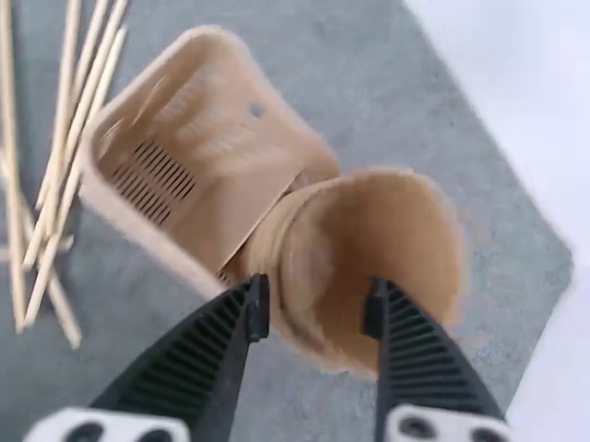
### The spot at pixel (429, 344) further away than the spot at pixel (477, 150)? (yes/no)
No

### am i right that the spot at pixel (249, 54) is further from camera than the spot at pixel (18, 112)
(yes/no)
Yes

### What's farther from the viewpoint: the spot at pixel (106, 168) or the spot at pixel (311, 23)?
The spot at pixel (311, 23)

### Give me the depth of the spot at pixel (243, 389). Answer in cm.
32.9cm

